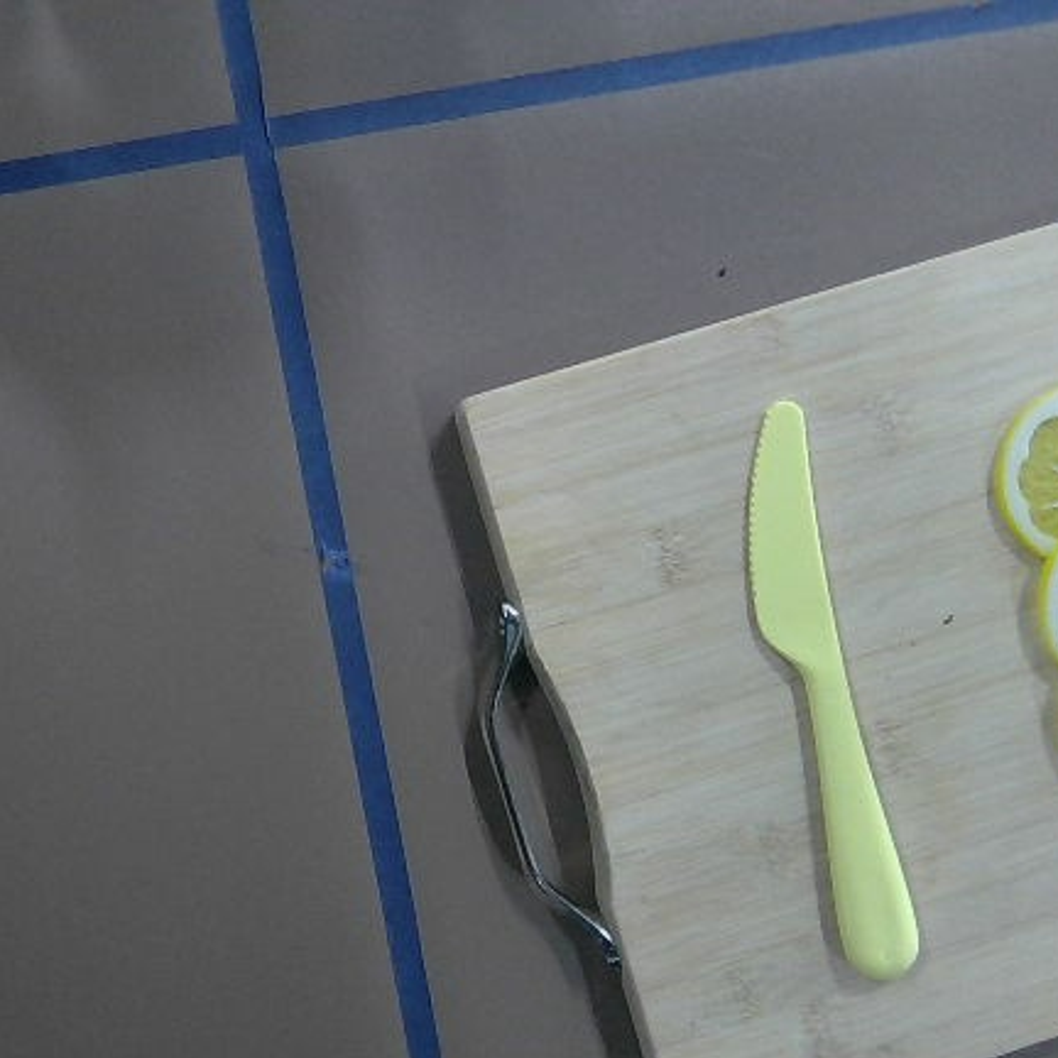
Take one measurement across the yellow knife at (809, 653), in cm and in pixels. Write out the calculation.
Physical size ≈ 17.0 cm
Edge pixels: (759, 429), (882, 978)
Apparent size = √((882 − 759)² + (978 − 429)²) = 563 px
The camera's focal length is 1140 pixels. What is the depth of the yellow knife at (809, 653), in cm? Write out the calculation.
Depth = focal length × physical size ÷ apparent size = 1140 × 17.0 ÷ 563 = 34.4 cm
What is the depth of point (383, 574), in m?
0.354
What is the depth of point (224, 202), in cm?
35.5
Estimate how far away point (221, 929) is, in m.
0.350
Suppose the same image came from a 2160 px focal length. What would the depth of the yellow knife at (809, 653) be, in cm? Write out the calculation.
Depth = focal length × physical size ÷ apparent size = 2160 × 17.0 ÷ 563 = 65.2 cm
